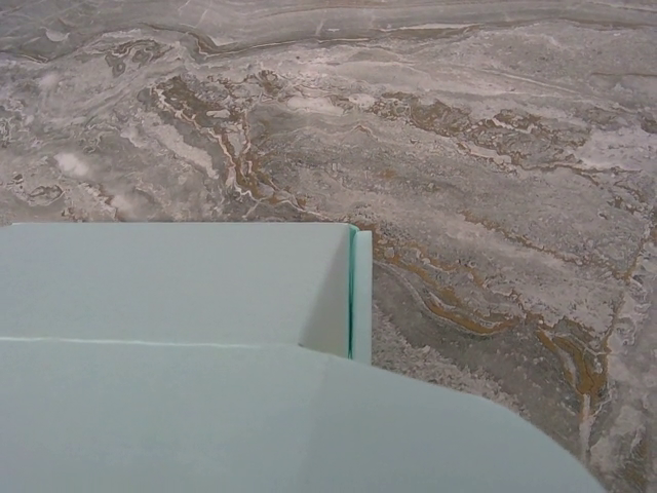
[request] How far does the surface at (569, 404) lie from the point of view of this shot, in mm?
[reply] 145 millimetres
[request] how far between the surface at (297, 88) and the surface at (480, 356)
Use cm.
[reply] 20.2 centimetres
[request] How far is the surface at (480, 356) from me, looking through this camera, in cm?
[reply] 15.8 centimetres
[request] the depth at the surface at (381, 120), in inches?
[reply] 9.4 inches
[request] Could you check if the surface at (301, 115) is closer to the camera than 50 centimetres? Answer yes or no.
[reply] yes
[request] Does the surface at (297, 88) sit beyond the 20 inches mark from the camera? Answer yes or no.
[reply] no
